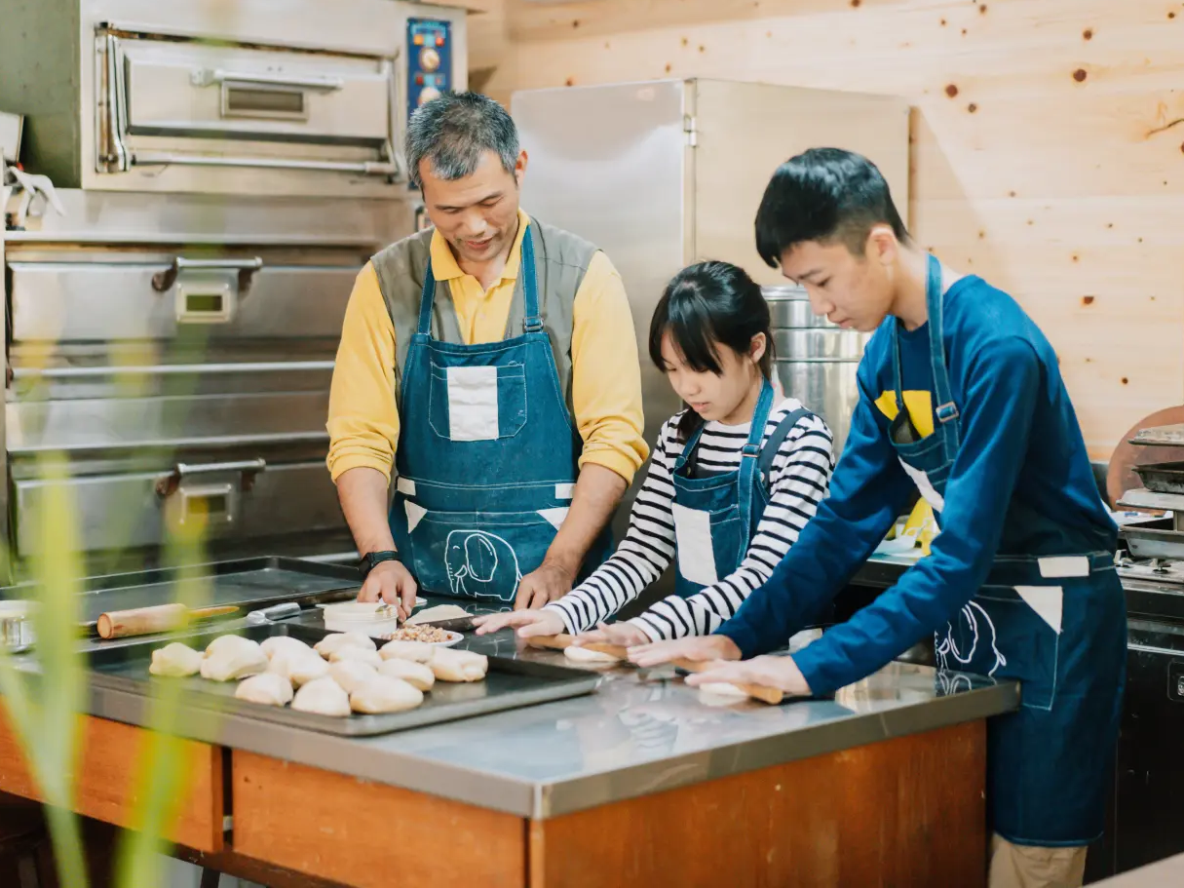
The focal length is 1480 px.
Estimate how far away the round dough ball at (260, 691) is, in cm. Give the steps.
Endpoints: (237, 685), (294, 694)
Physical size ≈ 6.3 cm
Size in the image = √((294 - 237)² + (694 - 685)²) = 58 px
Depth = focal length × physical size / size in the image = 1480 × 6.3 / 58 = 160.8 cm
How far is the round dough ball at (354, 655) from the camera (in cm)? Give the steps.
Endpoints: (326, 655), (381, 662)
Physical size ≈ 6.6 cm
Size in the image = √((381 - 326)² + (662 - 655)²) = 55 px
Depth = focal length × physical size / size in the image = 1480 × 6.6 / 55 = 177.6 cm
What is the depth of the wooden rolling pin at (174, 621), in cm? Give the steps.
Endpoints: (96, 628), (239, 608)
Physical size ≈ 19.3 cm
Size in the image = √((239 - 96)² + (628 - 608)²) = 144 px
Depth = focal length × physical size / size in the image = 1480 × 19.3 / 144 = 198.4 cm
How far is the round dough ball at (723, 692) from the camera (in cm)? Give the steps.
Endpoints: (698, 694), (746, 694)
Physical size ≈ 5.5 cm
Size in the image = 746 - 698 = 48 px
Depth = focal length × physical size / size in the image = 1480 × 5.5 / 48 = 169.6 cm
